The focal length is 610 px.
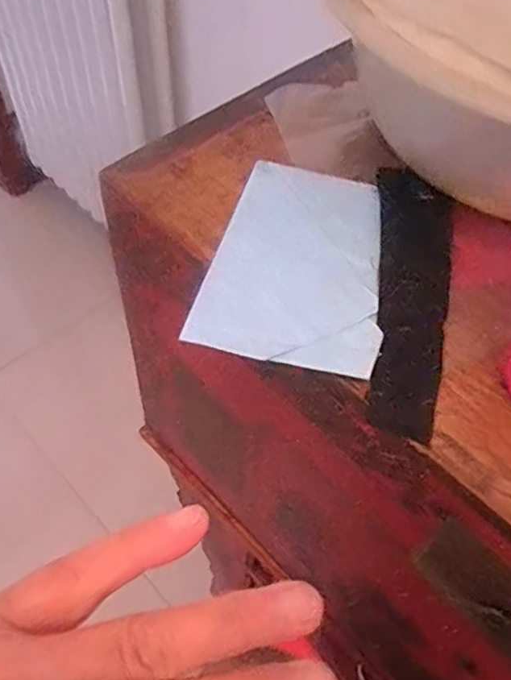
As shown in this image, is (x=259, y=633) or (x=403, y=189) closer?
(x=259, y=633)

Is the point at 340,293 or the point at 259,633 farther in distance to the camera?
the point at 340,293

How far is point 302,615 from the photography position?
15.9cm

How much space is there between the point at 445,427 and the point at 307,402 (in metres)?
0.102

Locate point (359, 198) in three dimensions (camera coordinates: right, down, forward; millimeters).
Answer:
(69, -94, 404)

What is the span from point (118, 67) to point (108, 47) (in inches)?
2.19

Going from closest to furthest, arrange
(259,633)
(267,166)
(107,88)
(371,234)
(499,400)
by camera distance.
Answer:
(259,633) → (499,400) → (371,234) → (267,166) → (107,88)

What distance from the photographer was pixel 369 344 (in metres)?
0.334

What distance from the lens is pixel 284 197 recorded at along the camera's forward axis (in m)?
0.403

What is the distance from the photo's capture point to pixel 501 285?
0.371 meters

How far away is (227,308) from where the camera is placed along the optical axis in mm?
348

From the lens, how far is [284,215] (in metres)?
0.390

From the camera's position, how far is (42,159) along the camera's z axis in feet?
5.520

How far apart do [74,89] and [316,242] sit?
1.366 metres

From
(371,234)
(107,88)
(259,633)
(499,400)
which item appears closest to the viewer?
(259,633)

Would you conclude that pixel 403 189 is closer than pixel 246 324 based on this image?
No

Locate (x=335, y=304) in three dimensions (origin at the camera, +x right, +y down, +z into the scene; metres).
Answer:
(0.046, -0.020, 0.347)

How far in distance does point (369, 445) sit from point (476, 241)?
5.96 inches

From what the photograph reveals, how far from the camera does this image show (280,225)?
384 millimetres

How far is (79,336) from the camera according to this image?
1795mm

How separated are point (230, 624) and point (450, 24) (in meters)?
0.324

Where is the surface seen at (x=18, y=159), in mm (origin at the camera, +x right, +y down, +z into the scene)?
(-684, -523, 1750)

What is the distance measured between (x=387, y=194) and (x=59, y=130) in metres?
1.412
